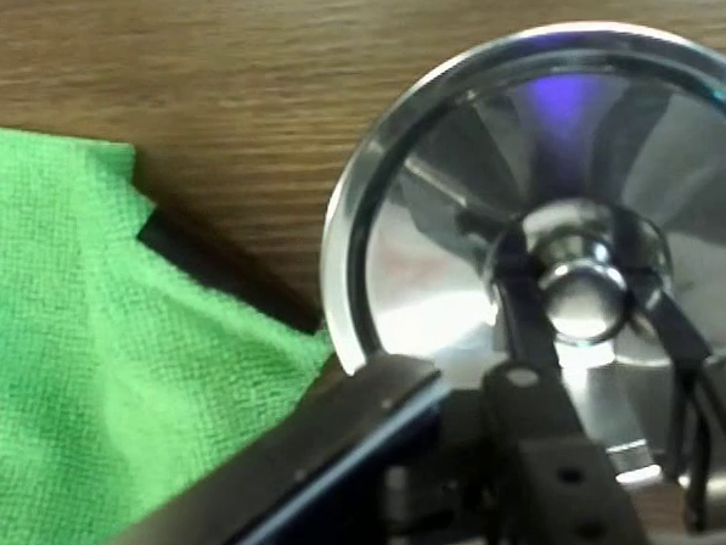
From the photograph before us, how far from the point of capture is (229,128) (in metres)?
0.242

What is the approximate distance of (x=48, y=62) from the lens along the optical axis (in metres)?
0.251

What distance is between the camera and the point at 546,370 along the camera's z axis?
0.413 ft

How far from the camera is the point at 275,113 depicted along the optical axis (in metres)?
0.238

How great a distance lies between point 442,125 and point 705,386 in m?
0.071

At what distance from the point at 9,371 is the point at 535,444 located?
0.182 metres

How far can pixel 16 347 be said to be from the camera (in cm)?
24.6

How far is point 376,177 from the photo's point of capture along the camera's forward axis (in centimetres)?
17.0

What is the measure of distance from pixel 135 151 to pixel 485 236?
0.119 meters

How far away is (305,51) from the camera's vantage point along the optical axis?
232 mm

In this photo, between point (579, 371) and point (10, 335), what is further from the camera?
point (10, 335)

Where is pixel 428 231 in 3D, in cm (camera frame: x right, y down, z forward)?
(1.3, -0.8, 17.3)

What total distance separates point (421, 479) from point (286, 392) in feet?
0.386

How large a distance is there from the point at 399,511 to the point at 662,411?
4.5 cm

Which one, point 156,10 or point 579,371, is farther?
point 156,10

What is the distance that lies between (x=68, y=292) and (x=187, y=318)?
0.039 metres

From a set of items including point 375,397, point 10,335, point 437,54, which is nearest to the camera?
point 375,397

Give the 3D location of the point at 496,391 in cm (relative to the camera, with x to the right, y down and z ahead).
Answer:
(1.8, 1.6, 12.2)

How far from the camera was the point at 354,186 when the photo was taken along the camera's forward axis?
0.559ft

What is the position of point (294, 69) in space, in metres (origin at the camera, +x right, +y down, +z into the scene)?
(-0.018, -0.053, 0.234)

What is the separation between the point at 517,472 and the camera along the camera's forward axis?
0.098 metres

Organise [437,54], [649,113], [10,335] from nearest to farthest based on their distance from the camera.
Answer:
[649,113] → [437,54] → [10,335]

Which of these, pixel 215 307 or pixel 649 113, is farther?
pixel 215 307
